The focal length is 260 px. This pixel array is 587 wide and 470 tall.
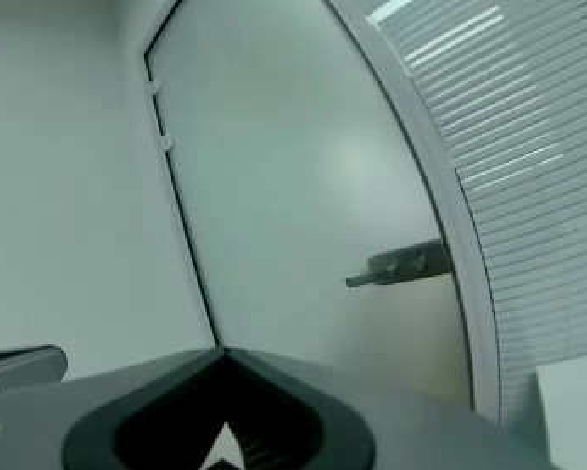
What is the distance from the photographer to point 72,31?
0.854 m

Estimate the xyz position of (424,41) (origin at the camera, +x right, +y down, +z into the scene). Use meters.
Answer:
(0.281, -0.371, 0.429)

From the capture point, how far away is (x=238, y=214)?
2.582 feet

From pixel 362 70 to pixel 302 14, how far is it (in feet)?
0.795

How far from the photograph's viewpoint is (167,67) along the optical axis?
0.892 m

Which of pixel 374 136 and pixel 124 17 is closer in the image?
pixel 374 136

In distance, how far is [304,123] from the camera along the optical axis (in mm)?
618

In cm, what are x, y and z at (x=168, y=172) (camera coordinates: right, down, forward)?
(-51.2, -26.7, 96.2)

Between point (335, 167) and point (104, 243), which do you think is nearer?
point (335, 167)

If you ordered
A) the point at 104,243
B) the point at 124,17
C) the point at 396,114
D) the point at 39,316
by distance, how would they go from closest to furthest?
the point at 396,114, the point at 39,316, the point at 104,243, the point at 124,17

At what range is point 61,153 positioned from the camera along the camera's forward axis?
76.6 centimetres

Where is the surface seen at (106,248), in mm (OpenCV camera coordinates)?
(-746, 61, 850)

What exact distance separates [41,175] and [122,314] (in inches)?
26.42

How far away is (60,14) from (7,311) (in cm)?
168.2

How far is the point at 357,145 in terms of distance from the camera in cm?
56.2

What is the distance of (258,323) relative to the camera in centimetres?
80.6

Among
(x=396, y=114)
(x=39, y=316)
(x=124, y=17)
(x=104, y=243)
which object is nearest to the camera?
(x=396, y=114)

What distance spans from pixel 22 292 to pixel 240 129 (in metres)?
0.950

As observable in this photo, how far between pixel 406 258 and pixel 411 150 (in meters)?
0.219

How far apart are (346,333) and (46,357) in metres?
0.627

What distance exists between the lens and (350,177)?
58.4 centimetres

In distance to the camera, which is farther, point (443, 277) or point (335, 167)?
point (335, 167)

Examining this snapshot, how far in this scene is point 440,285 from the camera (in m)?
0.510
